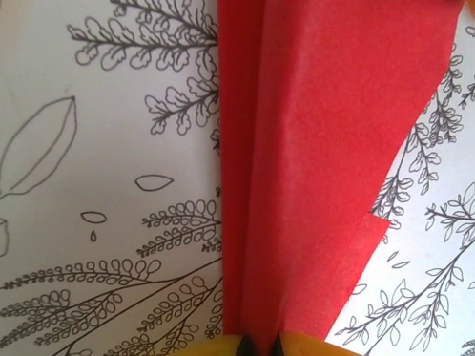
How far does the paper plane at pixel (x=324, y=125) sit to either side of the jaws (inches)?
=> Right 0.6 in
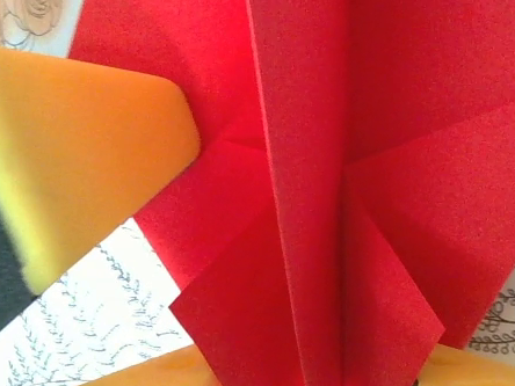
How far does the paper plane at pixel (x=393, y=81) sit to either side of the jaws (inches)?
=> Right 0.6 in
